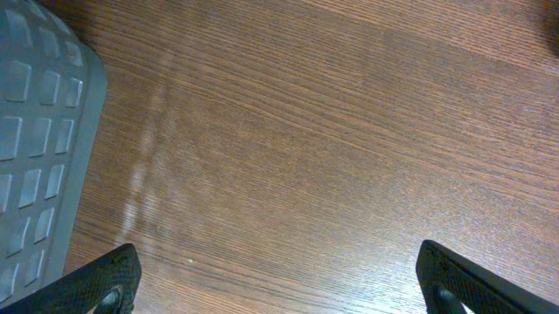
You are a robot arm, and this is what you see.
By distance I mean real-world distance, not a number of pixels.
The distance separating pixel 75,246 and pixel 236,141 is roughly 8 inches.
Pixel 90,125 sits 10 inches from the camera.
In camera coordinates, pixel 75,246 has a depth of 11 inches.
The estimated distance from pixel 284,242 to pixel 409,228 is 4 inches.
